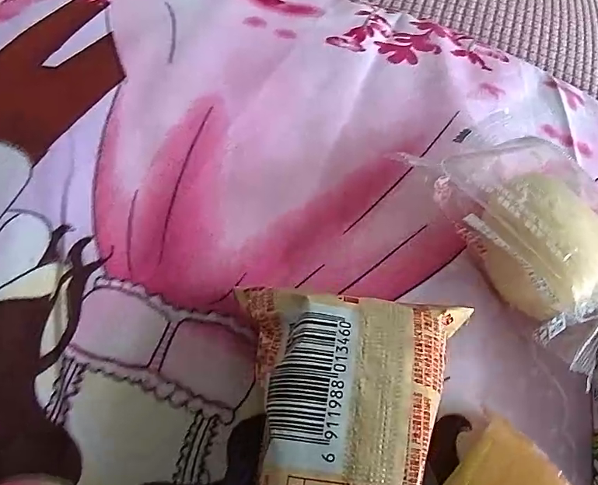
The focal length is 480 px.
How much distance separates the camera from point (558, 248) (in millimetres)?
130

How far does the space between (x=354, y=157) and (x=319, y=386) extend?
0.10m

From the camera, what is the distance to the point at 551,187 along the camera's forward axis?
13.9 centimetres

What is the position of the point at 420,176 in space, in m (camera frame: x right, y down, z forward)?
(0.046, -0.027, 0.180)

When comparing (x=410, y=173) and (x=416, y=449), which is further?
(x=410, y=173)

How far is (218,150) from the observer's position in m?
0.17

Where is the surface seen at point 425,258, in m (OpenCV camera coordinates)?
(0.044, 0.005, 0.162)

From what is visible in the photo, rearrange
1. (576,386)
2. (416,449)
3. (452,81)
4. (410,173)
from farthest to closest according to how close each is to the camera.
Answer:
(452,81), (410,173), (576,386), (416,449)

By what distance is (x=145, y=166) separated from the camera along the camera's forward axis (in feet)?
0.52

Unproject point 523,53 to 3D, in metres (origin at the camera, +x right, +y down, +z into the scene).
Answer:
(0.141, -0.131, 0.271)

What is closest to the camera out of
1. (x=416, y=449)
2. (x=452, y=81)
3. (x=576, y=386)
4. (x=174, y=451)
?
(x=416, y=449)

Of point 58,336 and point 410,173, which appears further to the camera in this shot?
point 410,173

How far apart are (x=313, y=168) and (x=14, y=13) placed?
0.627ft

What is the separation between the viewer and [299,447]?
0.289ft

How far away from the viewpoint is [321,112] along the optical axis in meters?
0.19

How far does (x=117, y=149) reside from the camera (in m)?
0.16

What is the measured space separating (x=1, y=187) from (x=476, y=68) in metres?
0.22

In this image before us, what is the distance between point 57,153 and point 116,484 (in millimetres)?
113

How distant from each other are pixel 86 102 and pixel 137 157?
0.04 meters

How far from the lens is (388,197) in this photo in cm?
17.2

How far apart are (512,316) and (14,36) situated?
0.26 meters

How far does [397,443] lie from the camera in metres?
0.09

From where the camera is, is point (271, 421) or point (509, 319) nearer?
point (271, 421)
